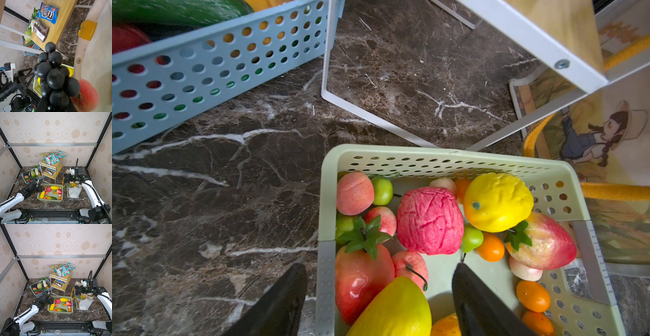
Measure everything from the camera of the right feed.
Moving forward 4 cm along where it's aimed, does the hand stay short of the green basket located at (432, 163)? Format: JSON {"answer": true}
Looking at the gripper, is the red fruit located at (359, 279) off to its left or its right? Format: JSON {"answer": "left"}
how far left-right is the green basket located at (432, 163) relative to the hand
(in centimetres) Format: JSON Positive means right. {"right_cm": 5.6}
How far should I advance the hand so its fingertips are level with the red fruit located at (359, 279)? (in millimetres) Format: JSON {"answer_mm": 38}
